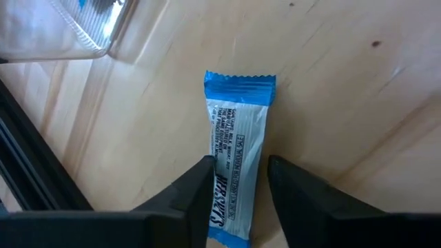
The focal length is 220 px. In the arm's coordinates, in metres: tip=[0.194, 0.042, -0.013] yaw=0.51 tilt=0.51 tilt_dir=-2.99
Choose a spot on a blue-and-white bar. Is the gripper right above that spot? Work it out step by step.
Blue-and-white bar: at (236, 144)
Going straight down, the gripper lands at: (243, 164)
Offset right in the picture ≈ 0.002 m
Offset up in the picture ≈ 0.014 m
Picture right, in the arm's axes = (cos(yaw), sin(yaw)) = (cos(0.51), sin(0.51)) = (0.873, 0.488)
Picture up, in the arm's axes = (-sin(yaw), cos(yaw)) = (-0.488, 0.873)
Move = offset right · picture right + offset up · picture up = 0.002 · (0.873, 0.488) + 0.014 · (-0.488, 0.873) = (-0.005, 0.013) m
Goal = tip + move = (0.194, 0.042) + (-0.005, 0.013) = (0.189, 0.055) m
Length of the move = √((-0.005)² + 0.013²) = 0.014 m
Lined up (within 0.02 m)? 0.014 < 0.02, so yes
